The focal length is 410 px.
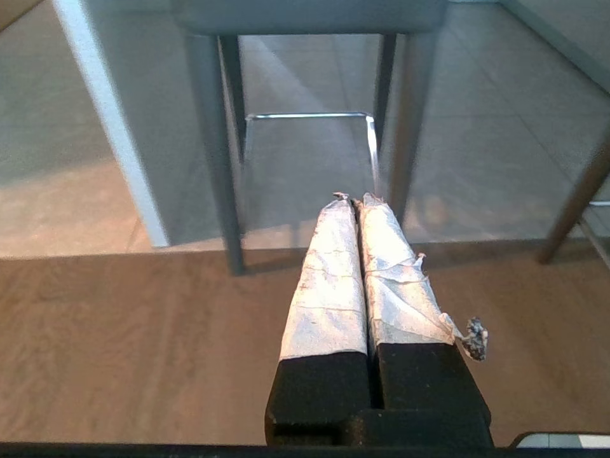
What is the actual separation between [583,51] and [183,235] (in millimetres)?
1684

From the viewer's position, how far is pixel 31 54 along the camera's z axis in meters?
1.856

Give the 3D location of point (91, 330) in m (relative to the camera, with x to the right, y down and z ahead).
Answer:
(-0.433, 0.206, 0.842)

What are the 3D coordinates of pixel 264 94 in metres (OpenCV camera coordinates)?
(-0.148, -0.507, 1.561)

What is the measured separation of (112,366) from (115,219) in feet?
1.388

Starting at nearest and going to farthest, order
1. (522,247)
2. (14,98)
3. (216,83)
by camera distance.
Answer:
(216,83)
(522,247)
(14,98)

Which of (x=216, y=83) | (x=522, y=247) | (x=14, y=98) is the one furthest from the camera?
(x=14, y=98)

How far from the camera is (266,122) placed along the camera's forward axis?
4.596 ft

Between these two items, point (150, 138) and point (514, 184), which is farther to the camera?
point (514, 184)

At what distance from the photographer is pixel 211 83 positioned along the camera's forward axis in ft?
2.055

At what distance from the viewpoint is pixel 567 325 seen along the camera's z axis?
830 mm

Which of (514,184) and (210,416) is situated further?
(514,184)

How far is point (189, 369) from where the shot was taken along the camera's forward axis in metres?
0.779

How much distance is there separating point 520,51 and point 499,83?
374 millimetres

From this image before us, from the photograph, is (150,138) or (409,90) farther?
(150,138)

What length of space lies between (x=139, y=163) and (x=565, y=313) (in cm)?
93.8

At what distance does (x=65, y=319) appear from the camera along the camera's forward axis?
0.864 m

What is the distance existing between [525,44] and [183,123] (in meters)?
1.638

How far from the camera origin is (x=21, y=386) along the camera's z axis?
0.763 metres

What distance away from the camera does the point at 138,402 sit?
738 millimetres

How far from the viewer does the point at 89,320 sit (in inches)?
33.84

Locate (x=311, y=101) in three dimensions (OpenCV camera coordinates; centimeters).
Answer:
(2.6, -46.9, 151.8)

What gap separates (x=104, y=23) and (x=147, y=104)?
205 millimetres
